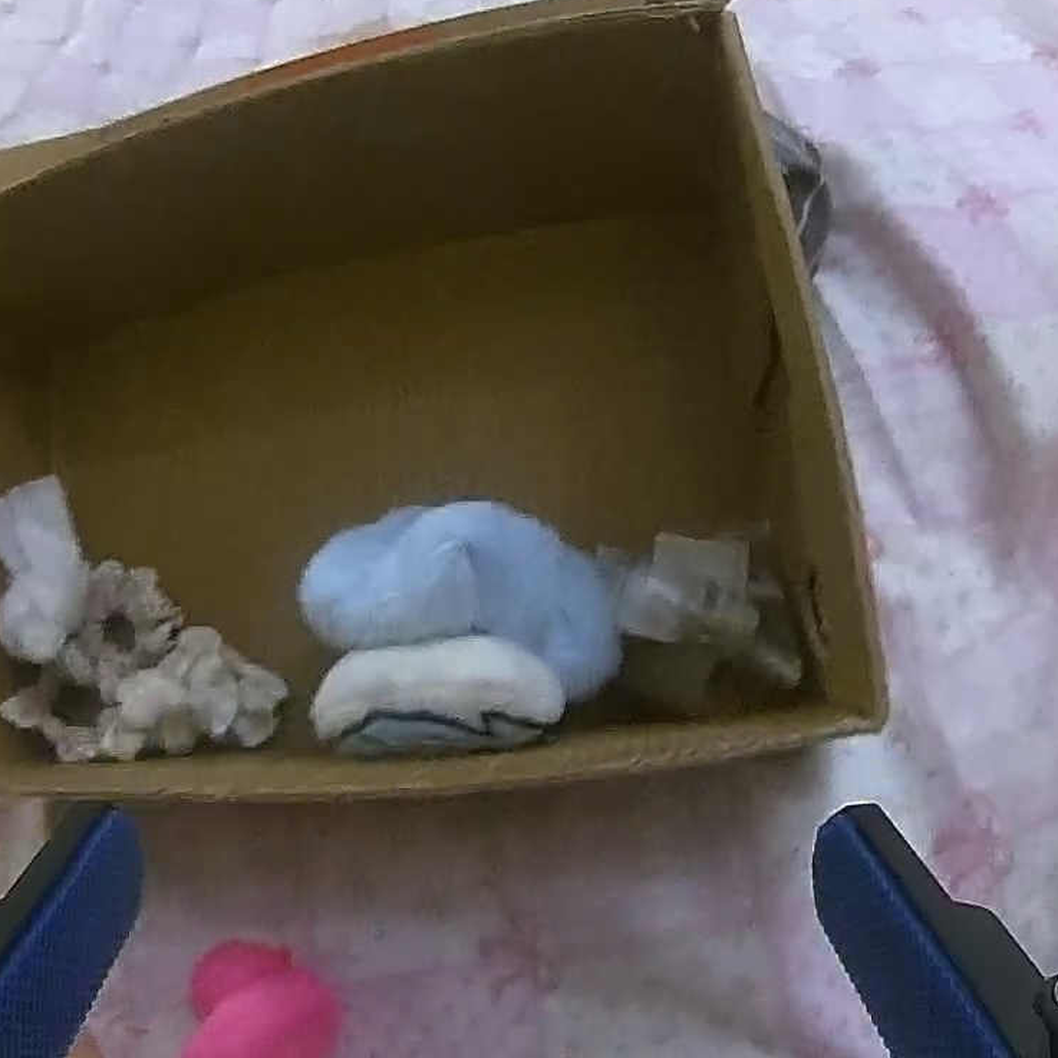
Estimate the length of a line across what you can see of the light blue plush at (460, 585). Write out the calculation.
Actual size ≈ 8.1 cm
Opposite edges: (317, 555), (616, 618)
Size in pixels = √((616 - 317)² + (618 - 555)²) = 306 px
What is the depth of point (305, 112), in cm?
21.6
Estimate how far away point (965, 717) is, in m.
0.210
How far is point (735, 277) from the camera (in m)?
0.257
